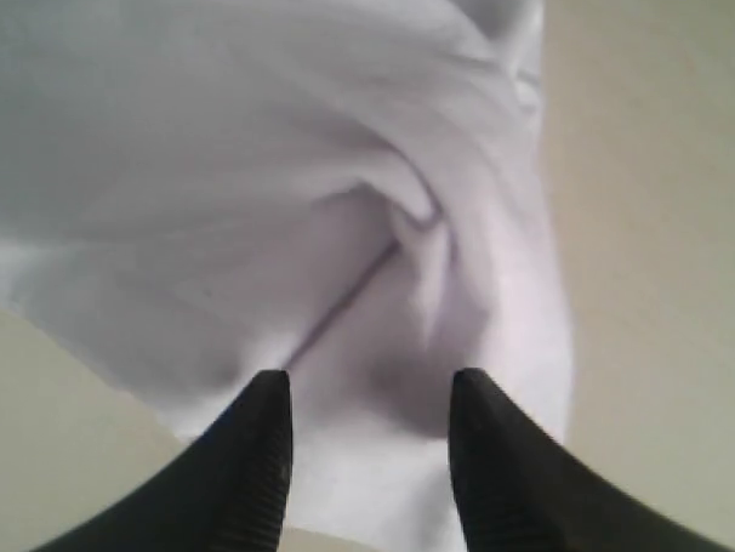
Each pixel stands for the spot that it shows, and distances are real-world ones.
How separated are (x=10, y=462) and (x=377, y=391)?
0.11 m

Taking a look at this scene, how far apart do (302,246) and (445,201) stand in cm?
4.5

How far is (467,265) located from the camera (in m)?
0.18

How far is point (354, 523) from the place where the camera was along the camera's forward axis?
6.72 inches

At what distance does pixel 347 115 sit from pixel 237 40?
42 millimetres

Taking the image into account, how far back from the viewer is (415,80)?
18.4 centimetres

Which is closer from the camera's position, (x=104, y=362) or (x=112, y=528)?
(x=112, y=528)

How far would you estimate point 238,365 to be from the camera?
0.565 ft

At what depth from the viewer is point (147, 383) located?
17.3 centimetres

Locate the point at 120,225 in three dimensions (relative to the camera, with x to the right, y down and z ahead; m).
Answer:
(-0.073, -0.015, 0.177)

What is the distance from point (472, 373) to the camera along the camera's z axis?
115 mm

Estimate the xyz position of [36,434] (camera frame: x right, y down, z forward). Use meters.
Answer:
(-0.095, 0.045, 0.176)

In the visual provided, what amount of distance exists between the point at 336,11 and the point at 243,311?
0.319 ft

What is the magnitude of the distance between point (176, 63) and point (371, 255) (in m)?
0.09

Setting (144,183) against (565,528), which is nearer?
(565,528)

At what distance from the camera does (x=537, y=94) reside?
0.19 metres

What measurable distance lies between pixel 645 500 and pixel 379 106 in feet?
0.45

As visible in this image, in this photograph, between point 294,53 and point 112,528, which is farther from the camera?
point 294,53

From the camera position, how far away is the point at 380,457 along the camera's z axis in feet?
0.56

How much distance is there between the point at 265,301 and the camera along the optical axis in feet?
0.58

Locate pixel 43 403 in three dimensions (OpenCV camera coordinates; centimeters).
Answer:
(-9.4, 3.7, 17.6)
